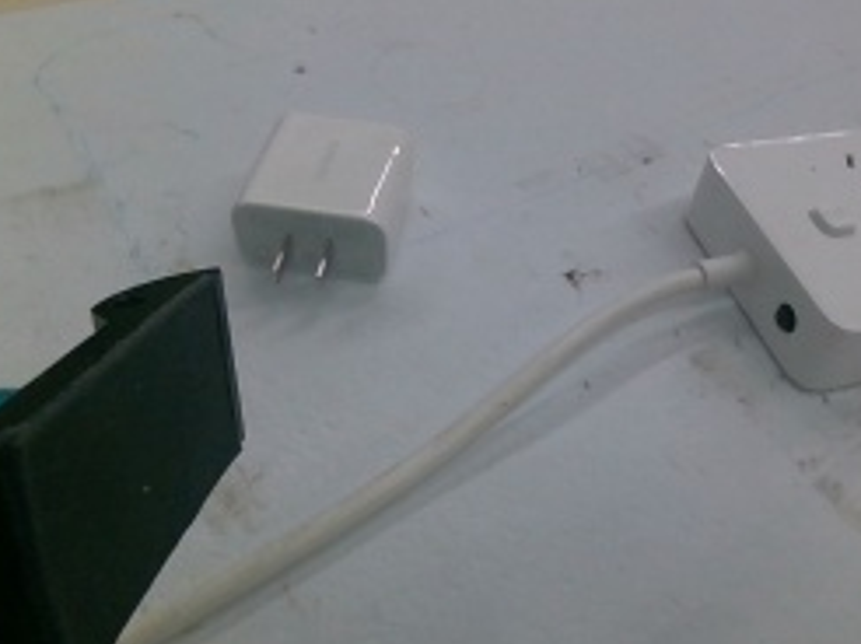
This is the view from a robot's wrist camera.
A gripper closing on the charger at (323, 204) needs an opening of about 46 millimeters.
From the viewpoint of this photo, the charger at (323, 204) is 224 millimeters away.
